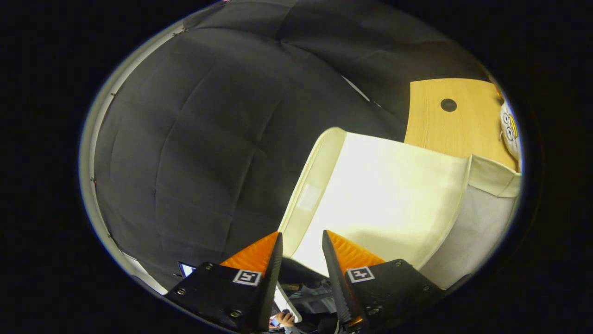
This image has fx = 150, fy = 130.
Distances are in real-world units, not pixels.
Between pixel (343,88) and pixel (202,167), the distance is 0.749m.
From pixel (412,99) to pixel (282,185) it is 0.667m.
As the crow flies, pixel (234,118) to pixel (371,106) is 0.677m.
